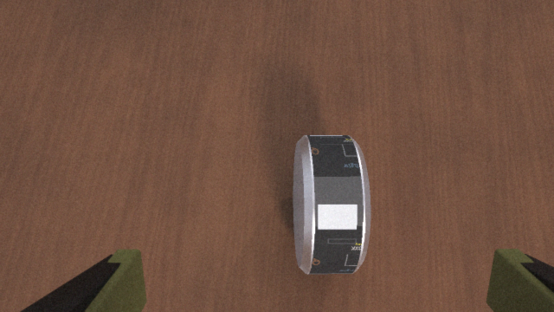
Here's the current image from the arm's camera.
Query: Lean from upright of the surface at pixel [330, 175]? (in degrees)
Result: 83 deg.
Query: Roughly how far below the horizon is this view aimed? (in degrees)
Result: 70 deg.
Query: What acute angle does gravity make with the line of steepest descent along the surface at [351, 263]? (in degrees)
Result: 27 deg.
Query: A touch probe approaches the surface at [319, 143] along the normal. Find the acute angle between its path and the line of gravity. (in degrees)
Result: 40 deg.
